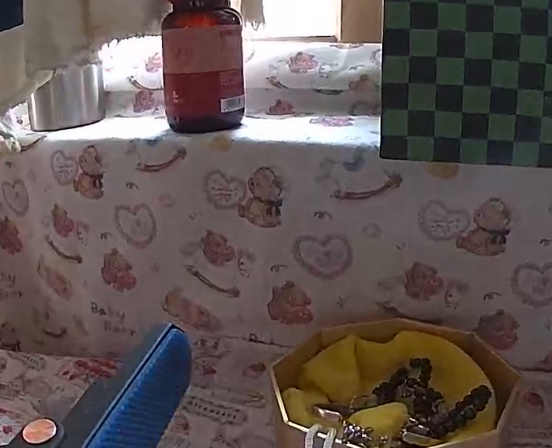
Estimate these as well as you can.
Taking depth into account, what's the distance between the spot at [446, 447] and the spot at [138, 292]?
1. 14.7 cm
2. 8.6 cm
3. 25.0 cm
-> 3
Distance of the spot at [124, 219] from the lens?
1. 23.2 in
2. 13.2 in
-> 2
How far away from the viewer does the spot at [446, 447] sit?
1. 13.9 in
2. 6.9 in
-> 2
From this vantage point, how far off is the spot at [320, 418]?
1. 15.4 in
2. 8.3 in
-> 2
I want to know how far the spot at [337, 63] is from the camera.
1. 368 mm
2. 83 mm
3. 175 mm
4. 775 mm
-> 1
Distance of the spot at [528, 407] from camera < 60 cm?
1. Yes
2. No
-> 1
